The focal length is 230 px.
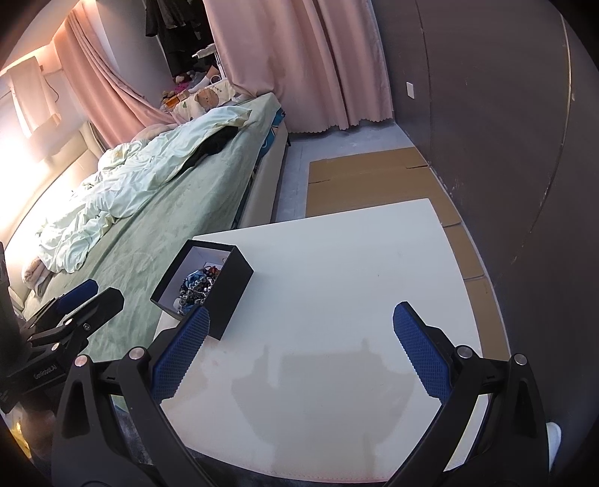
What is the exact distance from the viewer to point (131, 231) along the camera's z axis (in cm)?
57.4

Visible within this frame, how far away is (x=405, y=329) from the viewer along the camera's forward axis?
89 millimetres

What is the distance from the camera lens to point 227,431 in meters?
0.182

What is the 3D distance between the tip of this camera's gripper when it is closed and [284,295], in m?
0.169

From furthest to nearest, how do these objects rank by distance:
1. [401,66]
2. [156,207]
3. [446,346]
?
[401,66]
[156,207]
[446,346]

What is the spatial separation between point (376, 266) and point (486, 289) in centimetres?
62.2

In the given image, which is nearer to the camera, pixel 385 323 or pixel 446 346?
pixel 446 346

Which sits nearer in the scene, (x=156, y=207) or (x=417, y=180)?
(x=156, y=207)

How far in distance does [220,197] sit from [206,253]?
0.296m

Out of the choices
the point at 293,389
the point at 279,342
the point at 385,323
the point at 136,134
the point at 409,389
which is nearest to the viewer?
the point at 409,389

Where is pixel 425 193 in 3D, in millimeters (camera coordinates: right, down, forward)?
(581, -219, 945)

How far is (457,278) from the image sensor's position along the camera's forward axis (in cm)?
22.7

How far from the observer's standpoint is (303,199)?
3.800 feet

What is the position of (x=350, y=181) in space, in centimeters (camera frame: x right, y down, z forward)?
(26.2, -30.7, 115.3)

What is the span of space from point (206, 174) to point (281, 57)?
3.797 feet

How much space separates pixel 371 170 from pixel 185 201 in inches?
37.93

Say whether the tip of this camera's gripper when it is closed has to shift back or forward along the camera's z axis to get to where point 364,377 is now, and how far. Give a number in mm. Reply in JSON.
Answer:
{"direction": "forward", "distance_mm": 68}

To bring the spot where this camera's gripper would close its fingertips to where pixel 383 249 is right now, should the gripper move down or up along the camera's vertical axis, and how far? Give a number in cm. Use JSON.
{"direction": "up", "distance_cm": 2.5}

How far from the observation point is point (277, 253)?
34.6 cm

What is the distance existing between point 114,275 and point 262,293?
448 millimetres

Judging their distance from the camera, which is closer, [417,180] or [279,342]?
[279,342]

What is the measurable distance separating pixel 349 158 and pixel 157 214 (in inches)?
43.66

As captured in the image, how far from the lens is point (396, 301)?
0.241 metres

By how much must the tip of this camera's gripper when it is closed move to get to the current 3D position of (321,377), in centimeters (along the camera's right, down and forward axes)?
(2.1, 10.6, 8.1)

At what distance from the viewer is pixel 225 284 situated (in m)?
0.279

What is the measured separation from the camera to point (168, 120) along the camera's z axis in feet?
4.957

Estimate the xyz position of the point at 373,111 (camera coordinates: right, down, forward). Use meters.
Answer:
(0.521, -0.923, 1.404)
